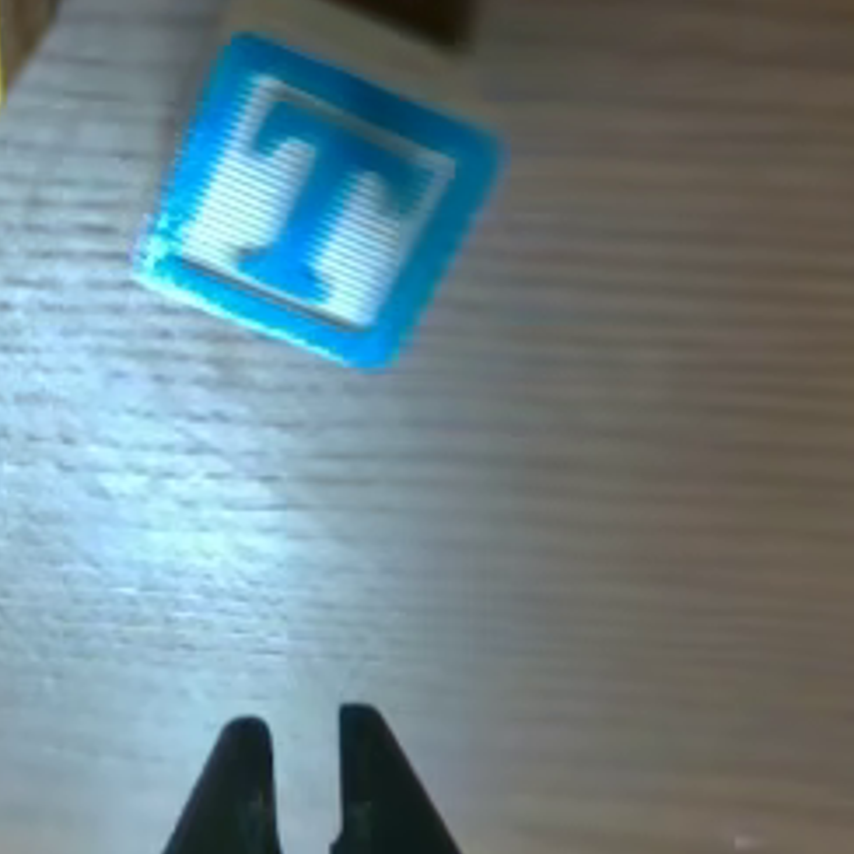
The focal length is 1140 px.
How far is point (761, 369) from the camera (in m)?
0.162
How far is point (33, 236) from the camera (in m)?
0.152
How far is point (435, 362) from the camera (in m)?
0.162
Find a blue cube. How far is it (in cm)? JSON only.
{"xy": [330, 180], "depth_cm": 11.7}
